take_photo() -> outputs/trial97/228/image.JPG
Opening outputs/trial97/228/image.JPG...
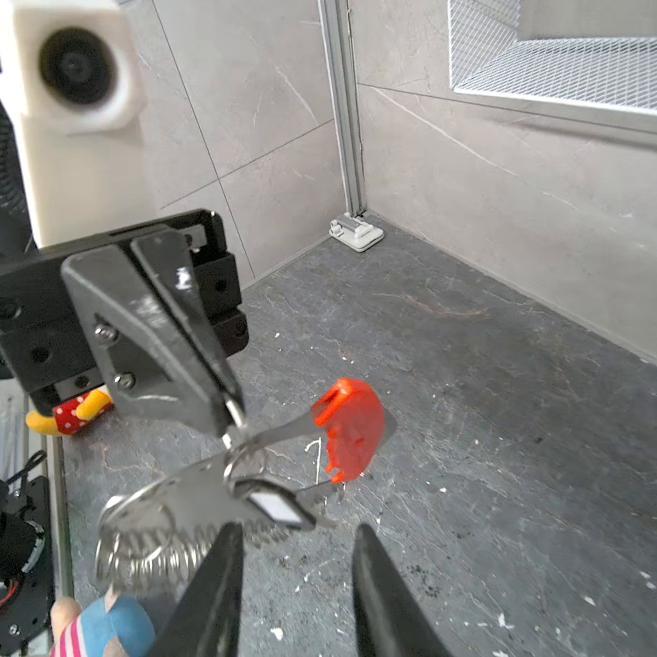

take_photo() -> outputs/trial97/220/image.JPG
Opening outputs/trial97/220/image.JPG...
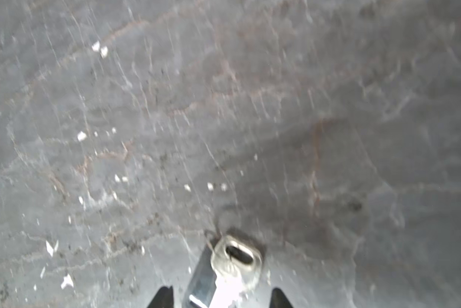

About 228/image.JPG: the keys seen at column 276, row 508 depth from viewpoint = 11.0 centimetres
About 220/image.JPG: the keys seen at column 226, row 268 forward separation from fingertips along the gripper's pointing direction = 3.0 centimetres
